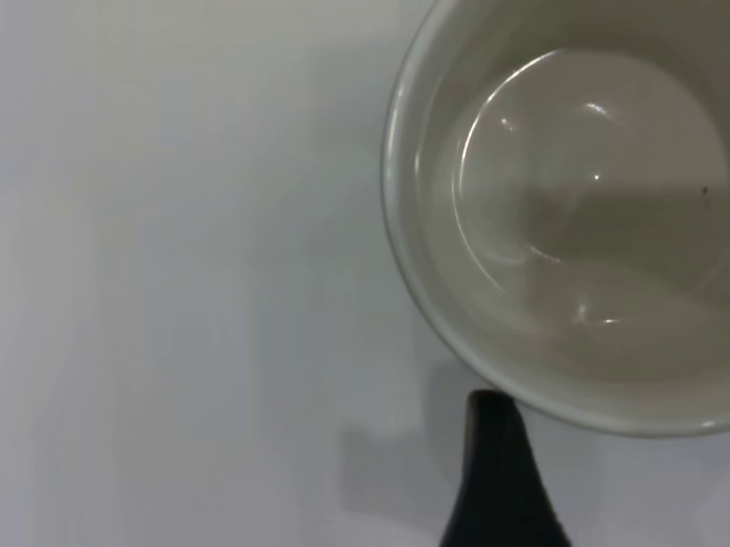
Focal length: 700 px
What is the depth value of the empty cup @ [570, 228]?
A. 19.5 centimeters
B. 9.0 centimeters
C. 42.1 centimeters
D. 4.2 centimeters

A. 19.5 centimeters

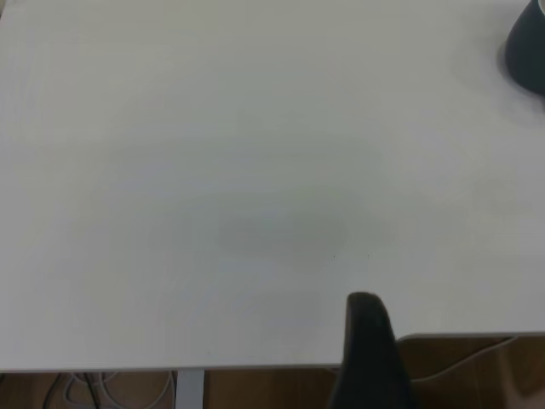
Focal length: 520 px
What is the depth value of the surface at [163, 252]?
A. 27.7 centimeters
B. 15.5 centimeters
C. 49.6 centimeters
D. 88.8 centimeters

C. 49.6 centimeters

